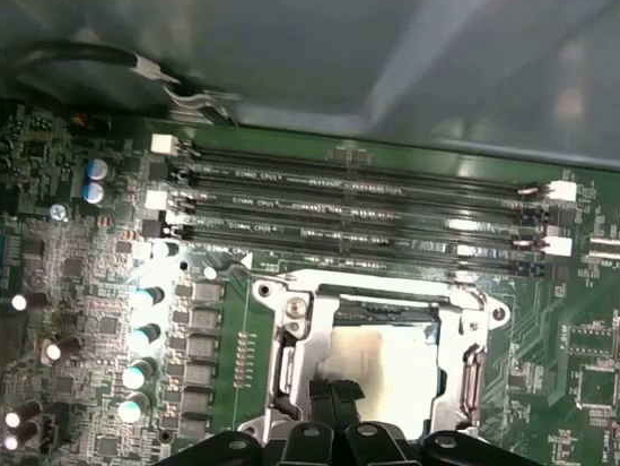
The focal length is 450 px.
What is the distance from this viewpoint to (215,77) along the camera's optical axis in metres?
0.142

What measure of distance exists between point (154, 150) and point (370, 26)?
0.091 m

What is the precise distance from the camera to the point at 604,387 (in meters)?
0.184

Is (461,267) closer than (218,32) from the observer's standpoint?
No

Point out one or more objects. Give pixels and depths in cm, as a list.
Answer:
- green board (576, 346): 18.4 cm

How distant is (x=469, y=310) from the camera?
176 mm

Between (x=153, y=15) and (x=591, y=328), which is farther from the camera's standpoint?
(x=591, y=328)

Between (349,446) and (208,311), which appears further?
(208,311)

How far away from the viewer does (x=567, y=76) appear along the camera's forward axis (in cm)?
10.6

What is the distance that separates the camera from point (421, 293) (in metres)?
0.178

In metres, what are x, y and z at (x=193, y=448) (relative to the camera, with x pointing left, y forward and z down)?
(0.026, 0.101, 0.049)

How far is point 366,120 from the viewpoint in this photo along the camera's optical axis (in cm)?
16.4

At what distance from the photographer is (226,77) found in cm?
14.1

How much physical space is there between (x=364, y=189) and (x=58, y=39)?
0.113m

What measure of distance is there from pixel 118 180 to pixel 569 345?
0.193 m

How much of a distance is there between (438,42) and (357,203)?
8.6 cm

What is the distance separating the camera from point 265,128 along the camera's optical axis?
0.584 feet

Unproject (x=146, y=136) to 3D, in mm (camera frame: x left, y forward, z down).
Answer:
(64, 174, -38)
